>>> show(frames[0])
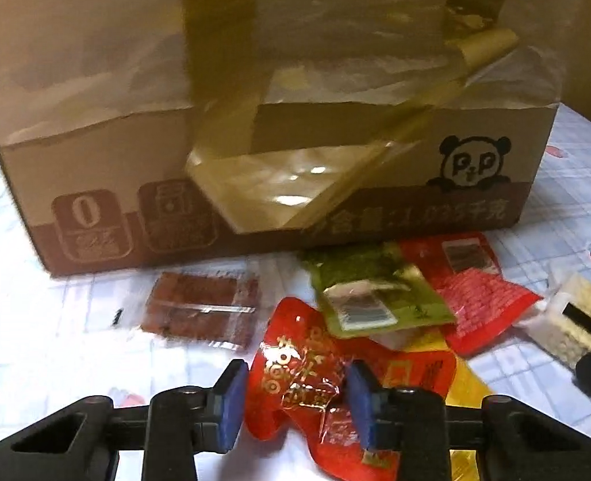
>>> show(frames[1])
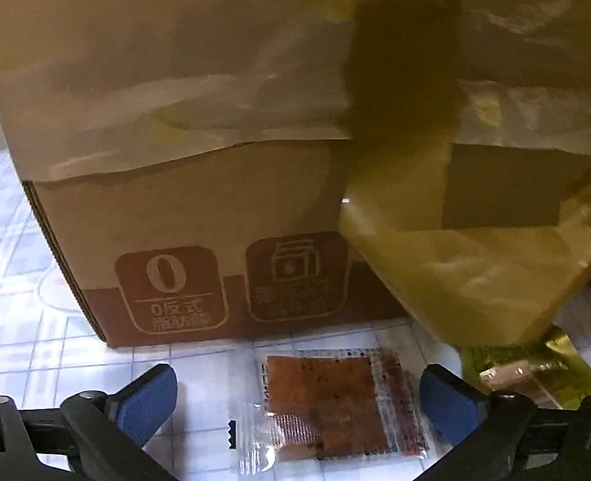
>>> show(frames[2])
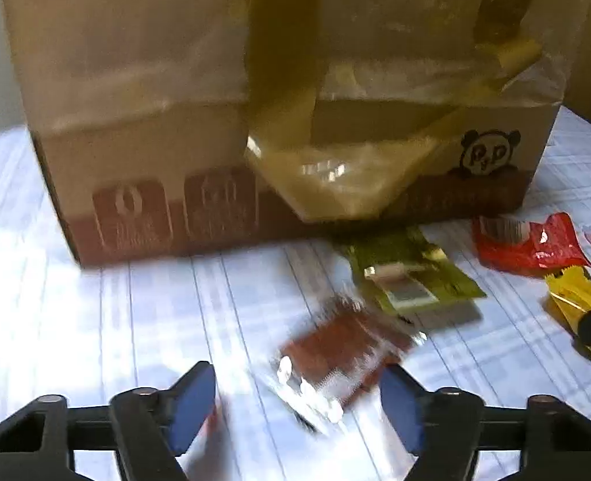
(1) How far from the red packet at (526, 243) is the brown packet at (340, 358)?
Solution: 5.8 in
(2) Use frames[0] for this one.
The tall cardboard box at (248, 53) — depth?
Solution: 5.9 in
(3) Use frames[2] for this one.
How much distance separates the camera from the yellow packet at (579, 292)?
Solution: 7.6 in
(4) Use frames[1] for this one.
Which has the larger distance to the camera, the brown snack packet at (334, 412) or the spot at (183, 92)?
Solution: the brown snack packet at (334, 412)
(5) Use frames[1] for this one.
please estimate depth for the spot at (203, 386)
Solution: 6.0 in
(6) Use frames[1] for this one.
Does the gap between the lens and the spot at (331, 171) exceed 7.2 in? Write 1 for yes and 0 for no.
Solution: 0
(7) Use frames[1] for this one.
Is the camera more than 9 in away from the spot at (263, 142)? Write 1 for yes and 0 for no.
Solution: 0
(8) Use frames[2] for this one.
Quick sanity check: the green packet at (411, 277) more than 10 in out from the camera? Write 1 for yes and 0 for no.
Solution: 0
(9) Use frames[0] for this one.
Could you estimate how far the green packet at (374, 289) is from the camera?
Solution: 7.5 in
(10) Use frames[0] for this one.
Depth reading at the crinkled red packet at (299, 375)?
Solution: 5.9 in
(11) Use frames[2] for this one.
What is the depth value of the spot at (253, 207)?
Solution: 8.2 in
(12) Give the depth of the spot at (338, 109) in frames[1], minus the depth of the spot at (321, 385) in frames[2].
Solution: -2.8 in
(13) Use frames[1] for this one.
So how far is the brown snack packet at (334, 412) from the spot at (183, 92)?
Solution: 4.4 in
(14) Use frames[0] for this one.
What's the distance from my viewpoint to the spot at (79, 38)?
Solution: 5.2 in
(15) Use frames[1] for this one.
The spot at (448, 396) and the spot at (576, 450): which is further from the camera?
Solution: the spot at (448, 396)
